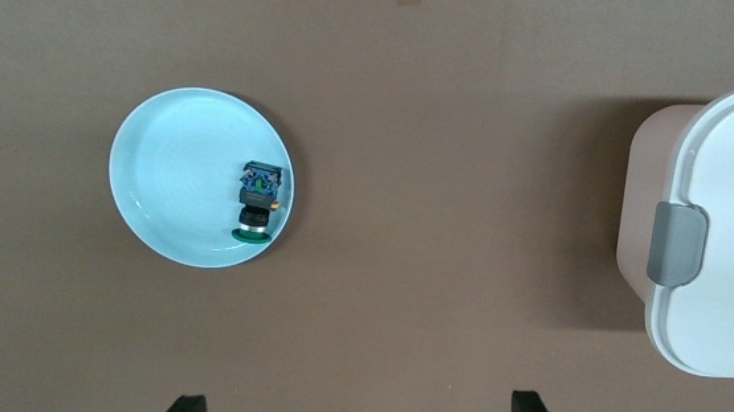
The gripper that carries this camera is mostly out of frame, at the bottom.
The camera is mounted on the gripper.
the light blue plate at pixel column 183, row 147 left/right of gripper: Left
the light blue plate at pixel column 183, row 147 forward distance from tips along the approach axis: 0.367 m
